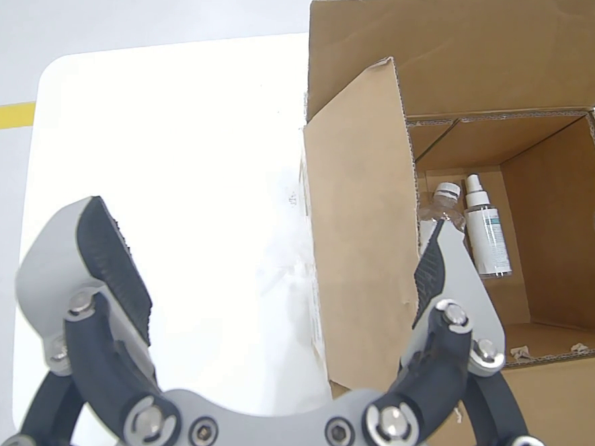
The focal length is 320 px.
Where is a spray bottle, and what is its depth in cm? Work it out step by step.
Position in the image: (485, 233)
Endpoints: (471, 175), (495, 276)
Apparent span = sqrt((495 - 471)^2 + (276 - 175)^2) = 104 px
Real span: about 13.6 cm
Distance = focal length * real span / apparent span = 320 * 13.6 / 104 = 41.8 cm
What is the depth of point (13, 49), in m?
1.229
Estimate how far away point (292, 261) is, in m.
0.452
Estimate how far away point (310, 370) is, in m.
0.420
